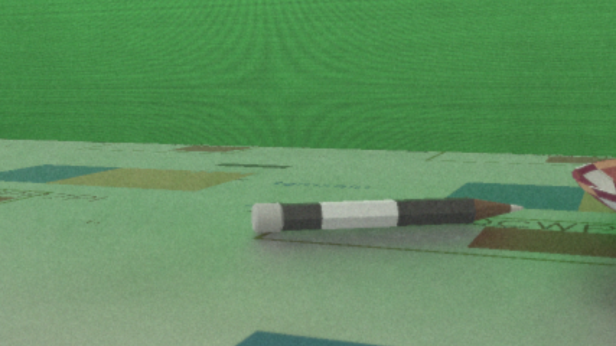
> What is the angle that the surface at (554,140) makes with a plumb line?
0 degrees
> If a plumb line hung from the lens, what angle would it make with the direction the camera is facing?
83 degrees
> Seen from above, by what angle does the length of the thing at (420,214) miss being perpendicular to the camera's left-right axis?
79 degrees
